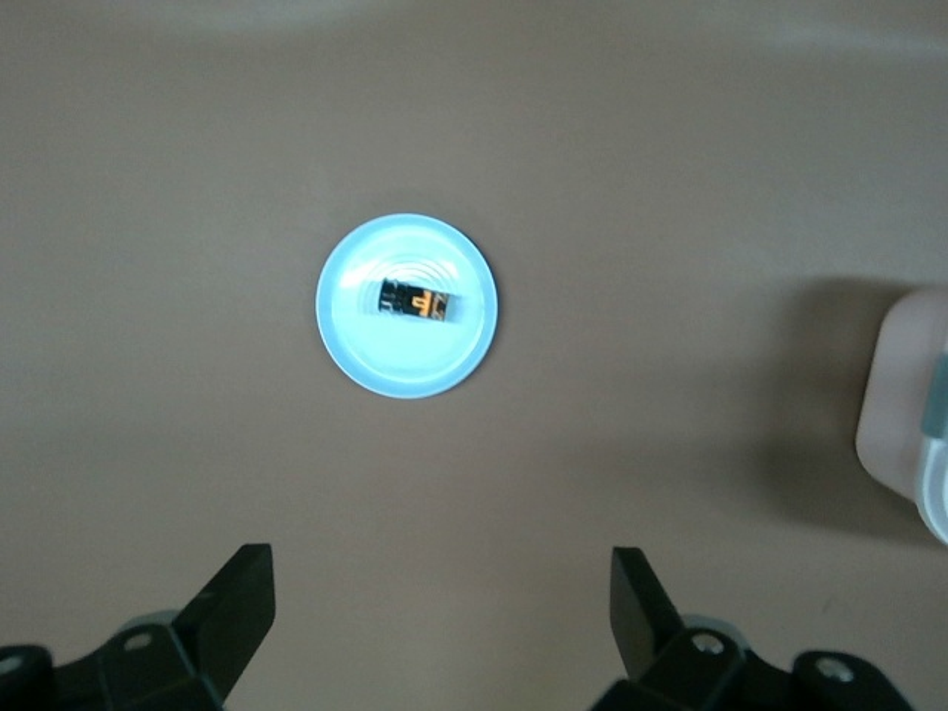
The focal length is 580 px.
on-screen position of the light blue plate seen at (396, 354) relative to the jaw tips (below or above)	Above.
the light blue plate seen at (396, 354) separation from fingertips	17.5in.
